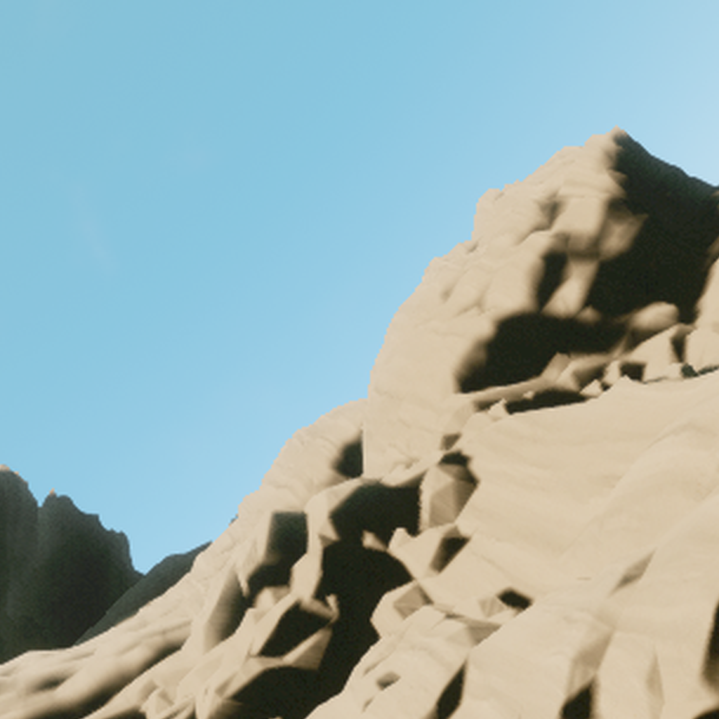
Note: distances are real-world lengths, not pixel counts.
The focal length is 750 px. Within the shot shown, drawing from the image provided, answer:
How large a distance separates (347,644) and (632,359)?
36.3 feet

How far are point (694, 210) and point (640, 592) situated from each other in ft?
63.0

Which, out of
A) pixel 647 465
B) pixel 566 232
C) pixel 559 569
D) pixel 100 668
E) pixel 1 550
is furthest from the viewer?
pixel 1 550

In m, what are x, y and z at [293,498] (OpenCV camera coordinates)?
(-3.04, 6.40, 33.14)

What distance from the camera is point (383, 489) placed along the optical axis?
19.2 m

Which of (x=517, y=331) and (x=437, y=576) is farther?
(x=517, y=331)

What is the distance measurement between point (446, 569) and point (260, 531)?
522 cm

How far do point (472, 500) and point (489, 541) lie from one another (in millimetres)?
1404

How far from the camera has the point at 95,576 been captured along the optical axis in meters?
56.4

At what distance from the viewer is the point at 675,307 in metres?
23.2

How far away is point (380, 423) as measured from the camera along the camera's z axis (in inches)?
961

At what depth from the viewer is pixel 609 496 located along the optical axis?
14.8 metres

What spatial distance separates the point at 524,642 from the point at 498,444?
7192mm

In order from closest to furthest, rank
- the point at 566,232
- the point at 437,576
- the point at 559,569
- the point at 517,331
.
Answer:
the point at 559,569, the point at 437,576, the point at 517,331, the point at 566,232

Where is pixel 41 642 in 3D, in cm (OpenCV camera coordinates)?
(-2343, 2090, 5070)

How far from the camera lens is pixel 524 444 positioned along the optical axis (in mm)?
17986

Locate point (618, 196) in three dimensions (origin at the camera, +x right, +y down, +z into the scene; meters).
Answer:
(8.27, -4.99, 27.08)

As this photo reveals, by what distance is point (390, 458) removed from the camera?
21.9m

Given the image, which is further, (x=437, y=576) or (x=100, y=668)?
(x=100, y=668)

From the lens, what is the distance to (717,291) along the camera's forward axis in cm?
2220

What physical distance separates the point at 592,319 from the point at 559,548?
9699 millimetres

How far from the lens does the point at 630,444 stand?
50.9 ft

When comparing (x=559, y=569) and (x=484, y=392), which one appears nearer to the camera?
(x=559, y=569)
